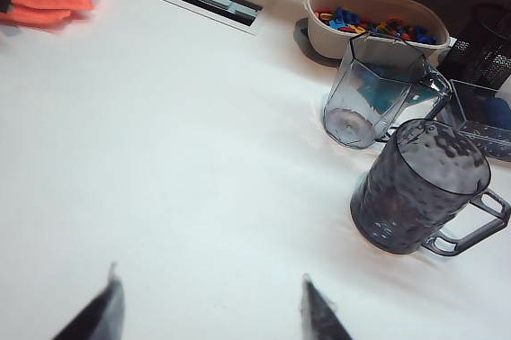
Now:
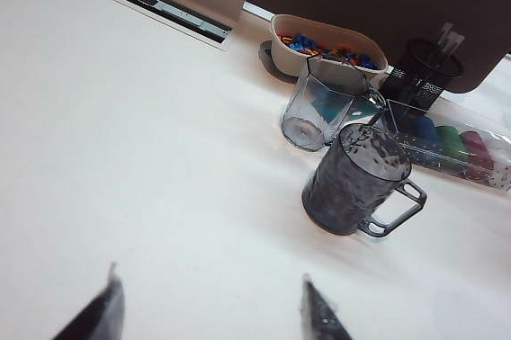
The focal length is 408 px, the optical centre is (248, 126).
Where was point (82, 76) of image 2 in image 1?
[95, 77]
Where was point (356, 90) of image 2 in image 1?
[413, 75]
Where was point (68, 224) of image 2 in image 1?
[76, 256]
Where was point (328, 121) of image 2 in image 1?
[380, 112]
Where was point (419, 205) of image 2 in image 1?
[502, 221]
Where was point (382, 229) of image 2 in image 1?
[453, 246]
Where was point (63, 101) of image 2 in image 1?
[73, 107]
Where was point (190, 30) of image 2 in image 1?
[215, 13]
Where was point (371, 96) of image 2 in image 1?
[432, 81]
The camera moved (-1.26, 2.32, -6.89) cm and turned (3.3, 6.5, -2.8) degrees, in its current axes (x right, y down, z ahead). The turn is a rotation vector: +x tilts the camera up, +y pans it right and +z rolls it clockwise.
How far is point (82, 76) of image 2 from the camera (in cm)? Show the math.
Same point in image 1: (95, 77)
Lens distortion: small
Without the rotation = (95, 77) rotated by (-3.3, -6.5, 2.8) degrees = (43, 90)
Shift in x = 43 - 82 = -39 px
Pixels from centre = 43 - 248 = -205 px
Depth = (focal length * move right - pixels from centre * move ahead) / shift = (408 * (-1.26) - (-205) * (-6.89)) / (-39) = (-514.08 - 1412.45) / (-39) = -1926.53 / (-39) = 49.4 cm
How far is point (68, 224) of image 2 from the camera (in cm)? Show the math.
Same point in image 1: (76, 256)
Lens distortion: small
Without the rotation = (76, 256) rotated by (-3.3, -6.5, 2.8) degrees = (7, 280)
Shift in x = 7 - 68 = -61 px
Pixels from centre = 7 - 248 = -241 px
Depth = (focal length * move right - pixels from centre * move ahead) / shift = (408 * (-1.26) - (-241) * (-6.89)) / (-61) = (-514.08 - 1660.49) / (-61) = -2174.57 / (-61) = 35.6 cm
